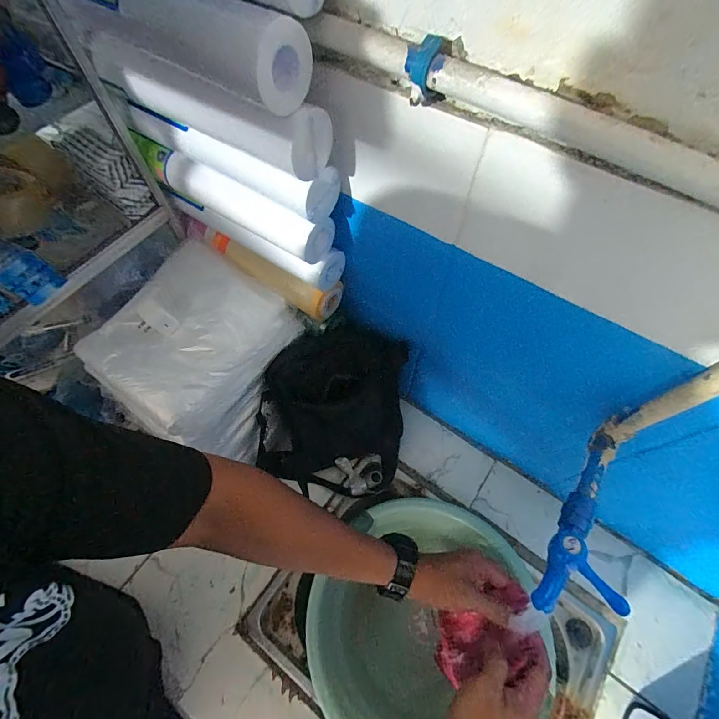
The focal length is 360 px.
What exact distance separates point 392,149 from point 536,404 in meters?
0.436

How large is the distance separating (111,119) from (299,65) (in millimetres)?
343

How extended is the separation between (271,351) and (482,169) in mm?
362

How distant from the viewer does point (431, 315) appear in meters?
0.545

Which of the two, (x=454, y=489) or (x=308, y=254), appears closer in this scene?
(x=308, y=254)

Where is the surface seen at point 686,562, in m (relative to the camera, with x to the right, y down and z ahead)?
(0.505, 0.313, 0.563)

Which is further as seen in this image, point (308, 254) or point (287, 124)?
point (308, 254)

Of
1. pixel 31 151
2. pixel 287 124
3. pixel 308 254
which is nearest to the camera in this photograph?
pixel 287 124

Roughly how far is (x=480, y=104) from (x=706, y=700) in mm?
814

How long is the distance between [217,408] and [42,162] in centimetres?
41.2

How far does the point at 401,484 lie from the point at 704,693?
1.660ft

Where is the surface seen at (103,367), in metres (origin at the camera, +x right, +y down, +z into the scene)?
(-0.357, 0.010, 0.509)

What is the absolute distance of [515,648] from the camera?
40.1 cm

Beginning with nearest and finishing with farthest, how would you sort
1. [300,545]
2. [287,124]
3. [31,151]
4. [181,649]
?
1. [287,124]
2. [300,545]
3. [31,151]
4. [181,649]

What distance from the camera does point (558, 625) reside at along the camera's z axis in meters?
0.571

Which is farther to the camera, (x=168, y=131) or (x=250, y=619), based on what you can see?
(x=250, y=619)

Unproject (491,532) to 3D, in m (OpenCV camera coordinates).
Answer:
(0.216, 0.283, 0.595)

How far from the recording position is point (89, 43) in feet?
1.214

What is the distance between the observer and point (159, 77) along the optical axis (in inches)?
13.95

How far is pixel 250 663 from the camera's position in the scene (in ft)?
1.787

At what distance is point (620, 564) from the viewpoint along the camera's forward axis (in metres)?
0.610

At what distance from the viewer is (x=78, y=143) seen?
50.6 cm

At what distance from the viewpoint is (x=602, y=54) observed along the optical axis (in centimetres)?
22.2
